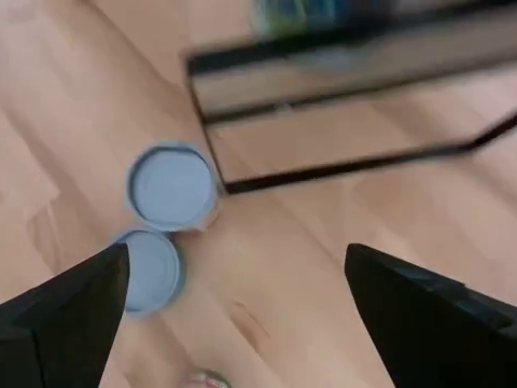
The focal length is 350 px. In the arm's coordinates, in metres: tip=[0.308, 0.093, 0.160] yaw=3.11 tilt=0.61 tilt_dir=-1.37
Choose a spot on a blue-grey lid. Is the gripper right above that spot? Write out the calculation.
Blue-grey lid: at (172, 182)
Where the gripper would land: (258, 269)
Error right in the picture ≈ -0.057 m
Error up in the picture ≈ 0.059 m
Picture right, in the arm's axes = (cos(yaw), sin(yaw)) = (cos(3.11), sin(3.11)) = (-1.000, 0.032)
Picture up, in the arm's axes = (-sin(yaw), cos(yaw)) = (-0.032, -1.000)
Move = error right × picture right + error up × picture up = -0.057 × (-1.000, 0.032) + 0.059 × (-0.032, -1.000) = (0.055, -0.061) m
Target = tip + move = (0.308, 0.093) + (0.055, -0.061) = (0.363, 0.032) m
Length of the move = √(0.055² + (-0.061)²) = 0.082 m
Lined up (within 0.02 m)? 0.082 ≥ 0.02, so no
